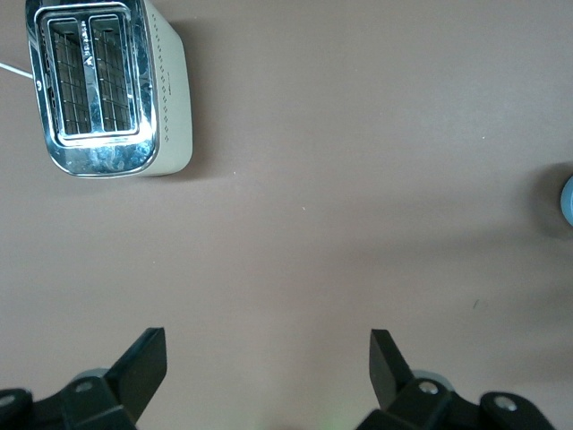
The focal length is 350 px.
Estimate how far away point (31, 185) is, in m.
0.63
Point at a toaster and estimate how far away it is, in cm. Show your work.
Location: (108, 58)
Edges: (35, 90), (188, 82)
Size in pixels = sqrt((188 - 35)**2 + (90 - 82)**2) = 153 px
Physical size ~ 21.1 cm
Distance = focal length * physical size / size in pixels = 350 * 21.1 / 153 = 48.3 cm
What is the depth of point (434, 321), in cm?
65.4
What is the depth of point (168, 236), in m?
0.64
